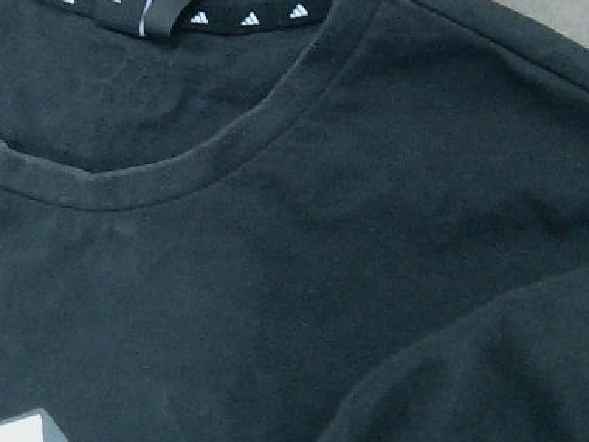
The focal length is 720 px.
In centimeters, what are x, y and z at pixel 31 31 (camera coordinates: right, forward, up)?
(-10.8, 28.4, 7.8)

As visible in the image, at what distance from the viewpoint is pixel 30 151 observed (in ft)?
0.912

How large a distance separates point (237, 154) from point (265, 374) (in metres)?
0.078

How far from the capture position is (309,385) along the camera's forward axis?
247mm

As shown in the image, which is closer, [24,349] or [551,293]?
[551,293]

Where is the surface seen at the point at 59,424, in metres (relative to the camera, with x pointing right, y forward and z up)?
(-0.086, 0.263, -0.074)

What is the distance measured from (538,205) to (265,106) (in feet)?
0.327

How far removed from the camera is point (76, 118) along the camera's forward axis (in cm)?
27.7

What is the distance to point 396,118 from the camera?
255 mm

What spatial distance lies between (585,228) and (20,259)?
20.2cm

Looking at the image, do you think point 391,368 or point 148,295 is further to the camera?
point 148,295

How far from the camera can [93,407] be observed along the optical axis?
10.30 inches

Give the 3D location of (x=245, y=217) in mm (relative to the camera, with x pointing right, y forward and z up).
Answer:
(-18, 259, 1)

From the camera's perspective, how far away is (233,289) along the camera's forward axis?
25.7 cm

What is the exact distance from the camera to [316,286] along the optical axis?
0.824ft

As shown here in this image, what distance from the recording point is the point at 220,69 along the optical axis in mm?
268

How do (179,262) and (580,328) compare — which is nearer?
(580,328)

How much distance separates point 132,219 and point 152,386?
0.061 m

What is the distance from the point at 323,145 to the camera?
258mm

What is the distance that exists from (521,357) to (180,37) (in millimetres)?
165

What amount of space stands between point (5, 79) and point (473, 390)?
212mm
